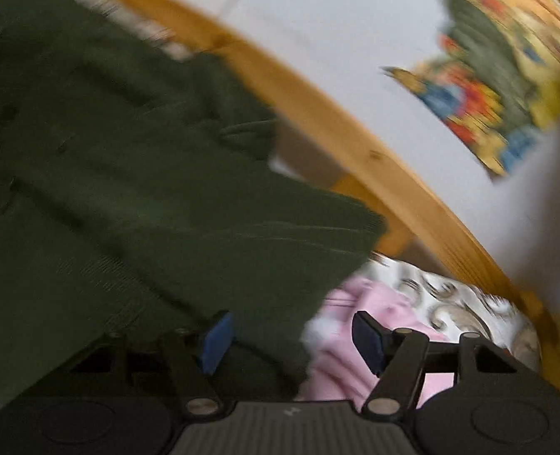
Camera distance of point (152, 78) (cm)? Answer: ~33.1 cm
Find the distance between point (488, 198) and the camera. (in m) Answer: ~0.393 m
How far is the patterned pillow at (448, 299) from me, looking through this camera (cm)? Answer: ~24.3 cm
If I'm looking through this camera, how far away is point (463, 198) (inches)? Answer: ~16.1 in
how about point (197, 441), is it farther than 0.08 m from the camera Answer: No
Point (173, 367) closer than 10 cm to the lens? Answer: Yes
